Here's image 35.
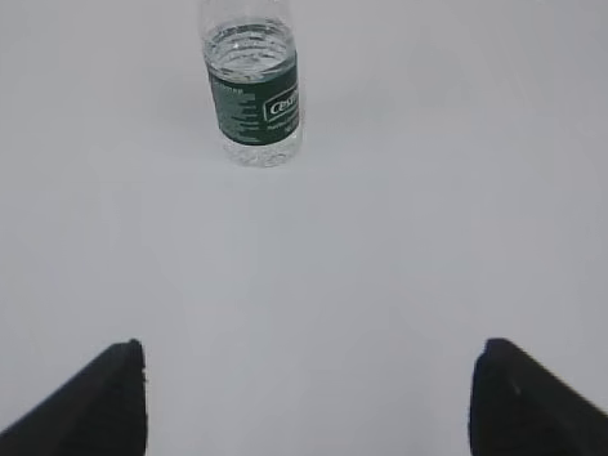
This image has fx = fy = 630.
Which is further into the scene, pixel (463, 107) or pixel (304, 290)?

pixel (463, 107)

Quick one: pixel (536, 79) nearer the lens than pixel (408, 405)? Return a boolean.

false

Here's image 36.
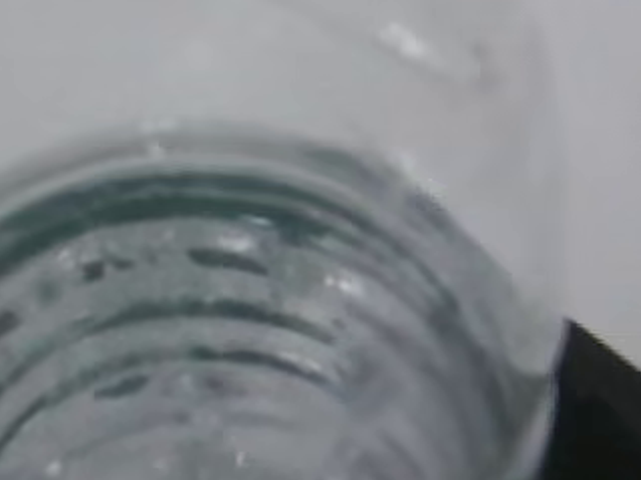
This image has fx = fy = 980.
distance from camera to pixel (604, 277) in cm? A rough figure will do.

20 centimetres

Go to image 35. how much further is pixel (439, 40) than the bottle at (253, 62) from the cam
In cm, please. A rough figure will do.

15 centimetres

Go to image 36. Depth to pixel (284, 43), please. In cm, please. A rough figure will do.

26 centimetres

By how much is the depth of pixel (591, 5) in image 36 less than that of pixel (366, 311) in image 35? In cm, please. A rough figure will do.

11 centimetres

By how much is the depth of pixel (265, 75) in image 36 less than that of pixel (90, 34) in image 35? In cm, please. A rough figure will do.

30 centimetres

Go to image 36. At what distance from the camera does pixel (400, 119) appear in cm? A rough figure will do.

24 centimetres

